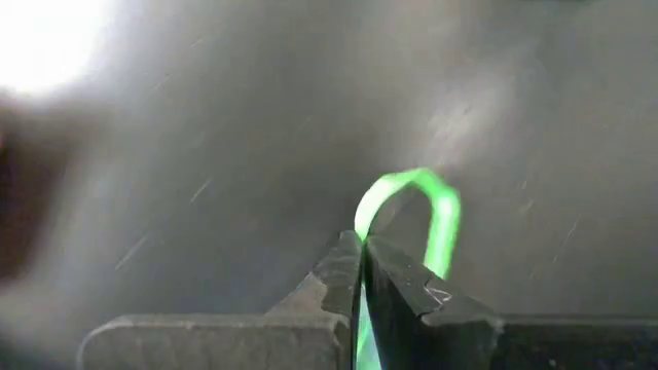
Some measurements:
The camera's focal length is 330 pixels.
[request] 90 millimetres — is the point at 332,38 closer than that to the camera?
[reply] nope
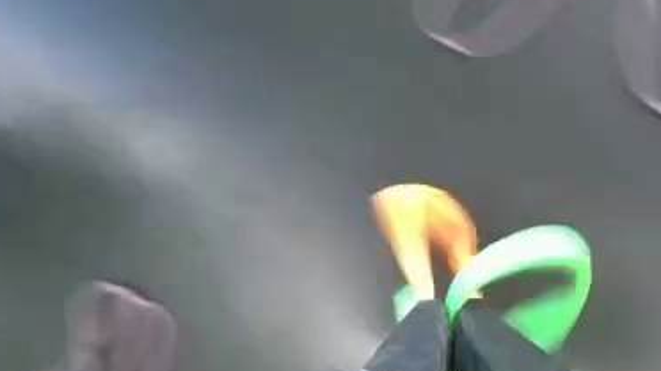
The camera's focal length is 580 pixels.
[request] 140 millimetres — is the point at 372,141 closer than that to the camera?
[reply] nope
